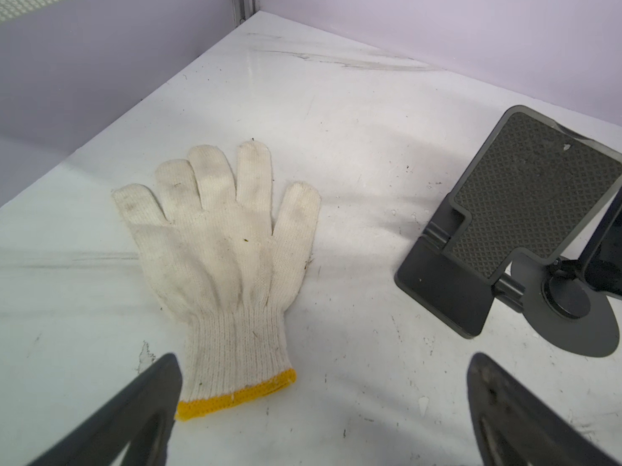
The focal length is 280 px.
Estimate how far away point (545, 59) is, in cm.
40.2
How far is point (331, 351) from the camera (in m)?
0.191
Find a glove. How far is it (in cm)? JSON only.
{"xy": [222, 267], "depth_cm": 20.7}
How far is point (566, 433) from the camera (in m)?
0.064
